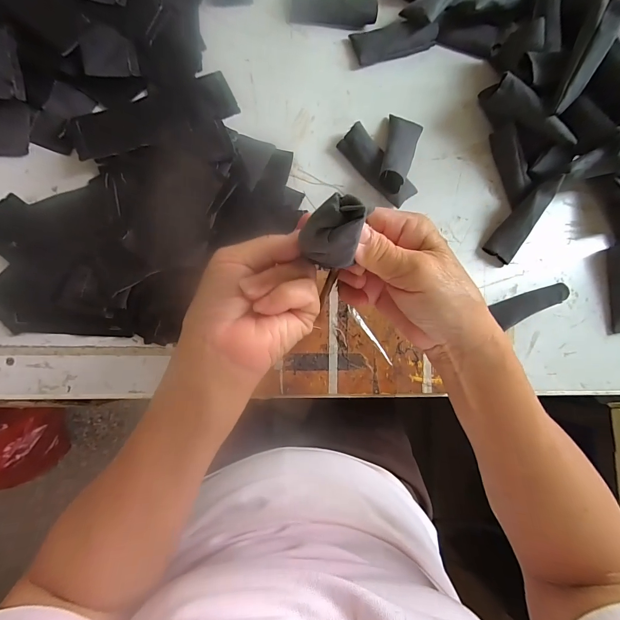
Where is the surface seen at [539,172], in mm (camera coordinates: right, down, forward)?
(274, -164, 389)

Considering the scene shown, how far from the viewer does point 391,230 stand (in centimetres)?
20.5

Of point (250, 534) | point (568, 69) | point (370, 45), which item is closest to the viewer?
point (250, 534)

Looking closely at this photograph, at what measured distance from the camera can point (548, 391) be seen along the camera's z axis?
38.8 centimetres

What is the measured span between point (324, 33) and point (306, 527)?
0.547 meters

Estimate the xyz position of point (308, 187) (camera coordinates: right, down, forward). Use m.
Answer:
(0.000, -0.144, 0.395)

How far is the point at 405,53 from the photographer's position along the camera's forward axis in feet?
1.386

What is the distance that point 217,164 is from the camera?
14.32 inches

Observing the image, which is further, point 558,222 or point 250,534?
point 558,222

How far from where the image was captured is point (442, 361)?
8.81 inches

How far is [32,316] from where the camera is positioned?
1.155 feet

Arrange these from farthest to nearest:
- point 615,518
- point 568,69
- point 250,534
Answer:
point 568,69
point 250,534
point 615,518

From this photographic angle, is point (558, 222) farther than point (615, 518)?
Yes

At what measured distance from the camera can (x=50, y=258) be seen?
34.6 centimetres

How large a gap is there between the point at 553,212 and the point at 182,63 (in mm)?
487

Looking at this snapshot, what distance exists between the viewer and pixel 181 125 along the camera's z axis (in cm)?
38.0

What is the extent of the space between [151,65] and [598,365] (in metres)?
0.630

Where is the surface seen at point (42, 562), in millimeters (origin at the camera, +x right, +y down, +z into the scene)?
(-166, 157, 219)

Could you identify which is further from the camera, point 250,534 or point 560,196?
point 560,196

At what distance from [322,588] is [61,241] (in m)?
0.375

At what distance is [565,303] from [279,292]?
0.399 m

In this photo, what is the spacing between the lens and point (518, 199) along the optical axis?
1.322 feet

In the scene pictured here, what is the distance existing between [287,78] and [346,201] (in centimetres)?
36.5
